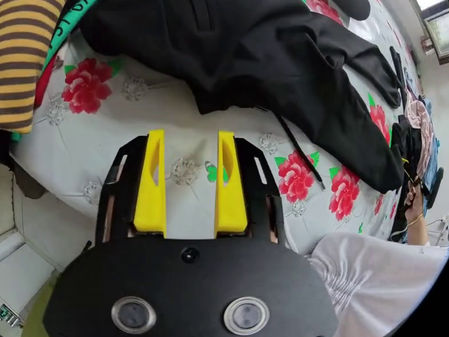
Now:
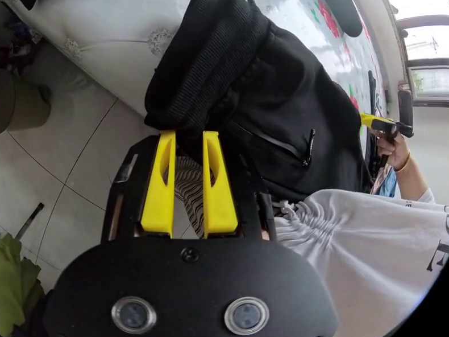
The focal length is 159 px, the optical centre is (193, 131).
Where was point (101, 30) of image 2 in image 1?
[56, 187]
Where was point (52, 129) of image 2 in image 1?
hidden
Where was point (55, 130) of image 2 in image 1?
hidden
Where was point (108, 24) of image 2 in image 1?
[57, 183]
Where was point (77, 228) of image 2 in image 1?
hidden
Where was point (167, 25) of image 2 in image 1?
[92, 176]
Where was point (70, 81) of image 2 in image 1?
hidden
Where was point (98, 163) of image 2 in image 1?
hidden
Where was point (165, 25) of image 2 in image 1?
[90, 177]
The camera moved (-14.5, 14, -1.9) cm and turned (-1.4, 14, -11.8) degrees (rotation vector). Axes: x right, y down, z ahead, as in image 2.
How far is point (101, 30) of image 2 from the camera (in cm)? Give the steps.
Match in image 1: (56, 187)
Lens distortion: too large to triangulate
Depth by eye ≈ 13.6 cm
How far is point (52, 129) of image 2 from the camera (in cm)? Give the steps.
Match in image 1: hidden, so can't triangulate
Depth by eye ≈ 72.6 cm
